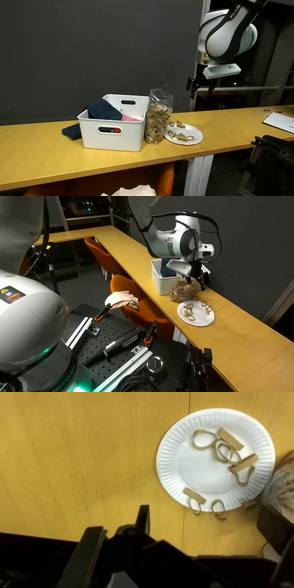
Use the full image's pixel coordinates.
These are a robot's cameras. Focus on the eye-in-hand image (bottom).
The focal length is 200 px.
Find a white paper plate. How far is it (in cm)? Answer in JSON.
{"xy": [204, 471], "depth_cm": 42.3}
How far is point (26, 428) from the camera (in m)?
0.436
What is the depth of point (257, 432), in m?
0.356
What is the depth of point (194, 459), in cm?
41.2
